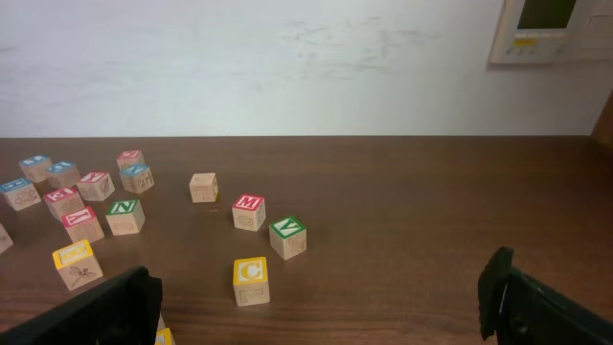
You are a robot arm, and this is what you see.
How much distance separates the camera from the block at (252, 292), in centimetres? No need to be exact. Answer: 28 cm
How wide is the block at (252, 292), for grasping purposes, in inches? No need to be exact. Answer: 1 in
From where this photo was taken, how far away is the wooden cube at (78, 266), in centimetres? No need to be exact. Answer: 30 cm
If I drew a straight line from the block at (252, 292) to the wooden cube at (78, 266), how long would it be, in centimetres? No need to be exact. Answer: 17 cm
